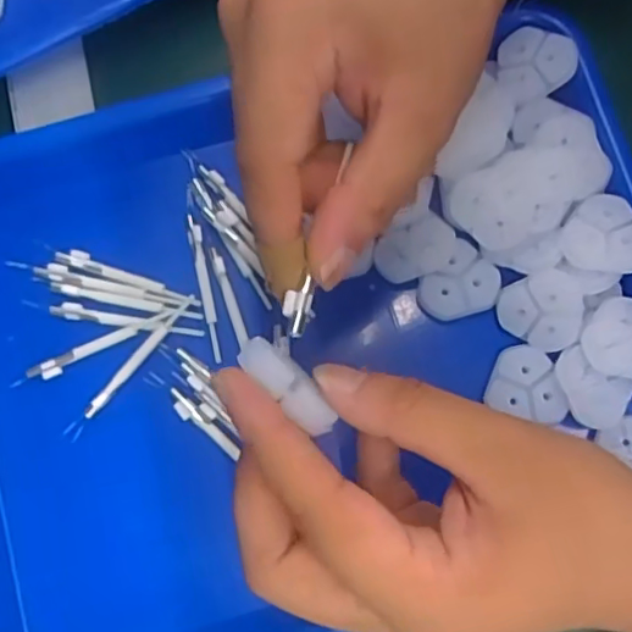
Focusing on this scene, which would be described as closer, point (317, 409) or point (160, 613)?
point (317, 409)

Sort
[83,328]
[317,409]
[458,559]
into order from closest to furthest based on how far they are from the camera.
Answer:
[458,559] → [317,409] → [83,328]

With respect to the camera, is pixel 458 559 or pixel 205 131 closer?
pixel 458 559

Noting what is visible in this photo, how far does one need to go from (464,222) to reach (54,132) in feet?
0.621

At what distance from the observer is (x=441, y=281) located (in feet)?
1.030

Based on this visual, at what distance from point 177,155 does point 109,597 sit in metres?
0.203

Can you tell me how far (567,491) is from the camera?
0.202 meters

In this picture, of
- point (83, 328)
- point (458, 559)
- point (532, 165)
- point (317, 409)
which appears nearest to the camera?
point (458, 559)

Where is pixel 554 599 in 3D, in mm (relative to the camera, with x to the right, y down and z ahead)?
(68, 81, 196)

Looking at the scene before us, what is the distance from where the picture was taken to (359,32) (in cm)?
20.6

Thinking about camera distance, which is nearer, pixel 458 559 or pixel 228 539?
pixel 458 559

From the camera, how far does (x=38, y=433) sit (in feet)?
1.048

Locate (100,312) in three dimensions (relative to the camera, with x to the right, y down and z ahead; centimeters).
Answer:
(-9.8, -0.1, 32.3)

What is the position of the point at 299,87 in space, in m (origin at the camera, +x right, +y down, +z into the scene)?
(-0.005, -0.067, 0.203)

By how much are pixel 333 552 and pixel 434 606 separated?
0.032 m

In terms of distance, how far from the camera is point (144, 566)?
30.9 cm

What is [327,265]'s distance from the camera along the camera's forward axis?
218 millimetres

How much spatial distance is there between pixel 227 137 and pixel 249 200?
5.39 inches

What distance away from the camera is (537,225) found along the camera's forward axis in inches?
11.90

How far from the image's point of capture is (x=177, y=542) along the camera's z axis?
12.44 inches

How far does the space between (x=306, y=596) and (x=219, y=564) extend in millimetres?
112

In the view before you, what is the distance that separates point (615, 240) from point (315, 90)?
0.160 meters

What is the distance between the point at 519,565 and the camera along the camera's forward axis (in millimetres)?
194
